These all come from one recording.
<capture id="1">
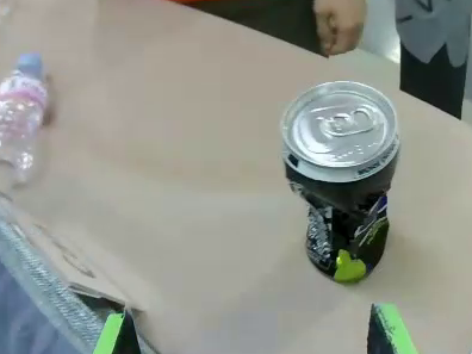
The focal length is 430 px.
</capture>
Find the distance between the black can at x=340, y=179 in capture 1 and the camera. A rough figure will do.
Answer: 7 inches.
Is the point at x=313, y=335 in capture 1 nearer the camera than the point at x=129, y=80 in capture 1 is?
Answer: Yes.
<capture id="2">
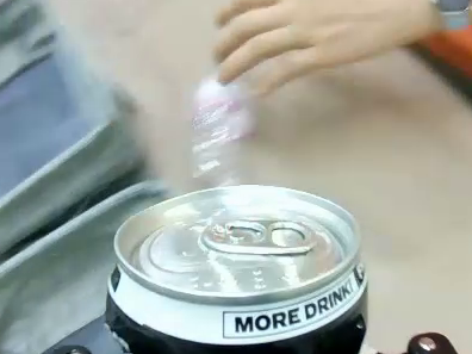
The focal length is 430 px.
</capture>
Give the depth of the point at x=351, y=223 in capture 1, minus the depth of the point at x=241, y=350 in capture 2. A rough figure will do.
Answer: 5 inches.
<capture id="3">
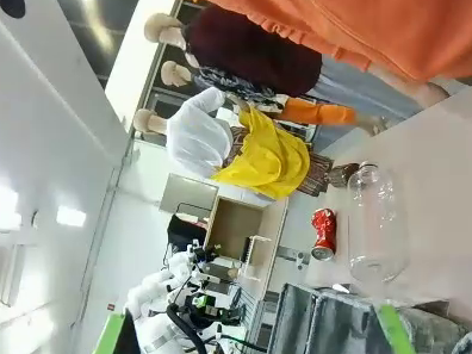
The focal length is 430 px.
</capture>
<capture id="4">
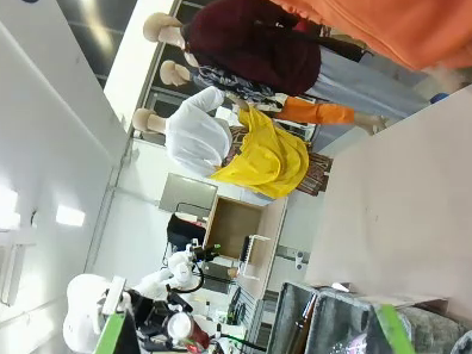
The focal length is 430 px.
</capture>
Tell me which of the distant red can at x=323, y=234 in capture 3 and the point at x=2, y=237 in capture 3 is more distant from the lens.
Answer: The point at x=2, y=237 in capture 3.
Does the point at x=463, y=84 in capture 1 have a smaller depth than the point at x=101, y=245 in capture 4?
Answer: Yes.
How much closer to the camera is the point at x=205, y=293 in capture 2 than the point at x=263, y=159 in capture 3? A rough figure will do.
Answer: 98 inches.
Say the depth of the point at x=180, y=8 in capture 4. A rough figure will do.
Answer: 181 inches.
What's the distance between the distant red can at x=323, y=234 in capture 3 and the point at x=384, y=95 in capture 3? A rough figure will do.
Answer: 59 inches.
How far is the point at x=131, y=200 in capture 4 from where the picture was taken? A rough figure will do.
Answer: 193 inches.
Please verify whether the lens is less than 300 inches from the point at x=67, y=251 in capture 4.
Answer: Yes.
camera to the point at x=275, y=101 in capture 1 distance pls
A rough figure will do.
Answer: 16 inches.
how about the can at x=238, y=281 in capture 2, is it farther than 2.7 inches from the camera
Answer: Yes.
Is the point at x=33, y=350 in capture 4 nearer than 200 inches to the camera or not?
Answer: Yes.
